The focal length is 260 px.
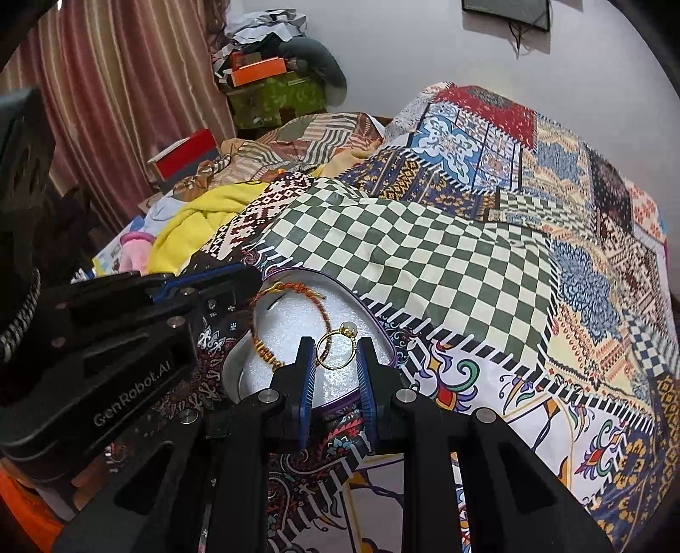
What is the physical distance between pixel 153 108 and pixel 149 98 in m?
0.074

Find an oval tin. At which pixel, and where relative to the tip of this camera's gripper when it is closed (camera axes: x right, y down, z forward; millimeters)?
[385, 340], offset (29, -4, 11)

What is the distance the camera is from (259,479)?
4.7cm

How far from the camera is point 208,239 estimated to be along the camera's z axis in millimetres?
335

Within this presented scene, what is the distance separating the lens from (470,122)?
38.9cm

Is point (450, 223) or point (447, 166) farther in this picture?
point (447, 166)

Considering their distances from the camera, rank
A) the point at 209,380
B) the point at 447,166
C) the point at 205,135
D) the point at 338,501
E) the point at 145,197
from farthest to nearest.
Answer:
1. the point at 145,197
2. the point at 205,135
3. the point at 447,166
4. the point at 209,380
5. the point at 338,501

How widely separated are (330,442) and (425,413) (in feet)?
0.302

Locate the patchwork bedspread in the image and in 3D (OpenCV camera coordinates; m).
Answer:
(424, 256), at (0.071, -0.019, 0.191)

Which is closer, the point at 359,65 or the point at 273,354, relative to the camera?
the point at 273,354

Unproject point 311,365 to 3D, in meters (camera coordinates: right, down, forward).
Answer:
(-0.008, 0.032, 0.098)

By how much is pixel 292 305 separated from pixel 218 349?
0.073 m

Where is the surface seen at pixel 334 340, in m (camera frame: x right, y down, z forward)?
(0.002, 0.035, 0.155)

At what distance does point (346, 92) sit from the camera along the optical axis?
1294 mm

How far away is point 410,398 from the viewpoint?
0.074 metres

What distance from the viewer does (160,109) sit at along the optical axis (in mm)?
1046

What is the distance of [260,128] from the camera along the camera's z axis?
4.305 ft

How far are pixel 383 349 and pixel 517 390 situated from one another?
8.7 cm

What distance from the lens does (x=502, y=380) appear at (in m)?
0.122

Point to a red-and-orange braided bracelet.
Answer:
(289, 323)

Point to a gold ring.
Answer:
(329, 360)
